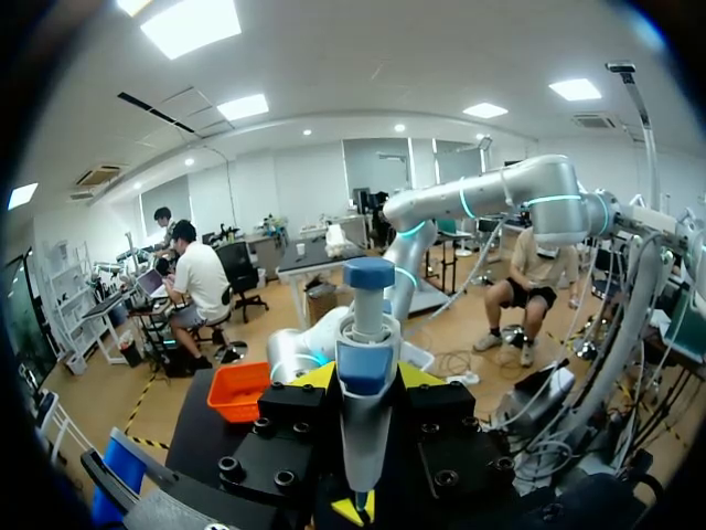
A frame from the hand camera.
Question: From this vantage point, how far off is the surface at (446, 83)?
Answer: 2082 mm, roughly.

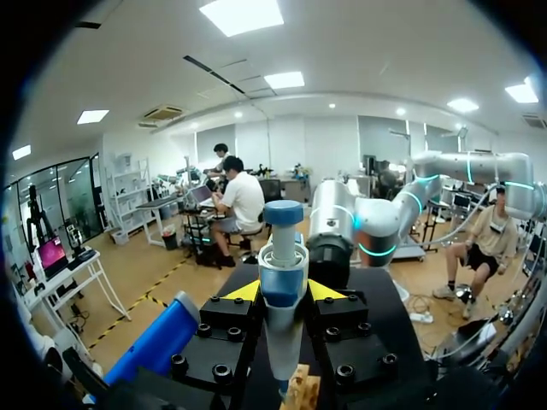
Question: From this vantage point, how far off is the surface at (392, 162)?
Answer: 4605 mm, roughly.

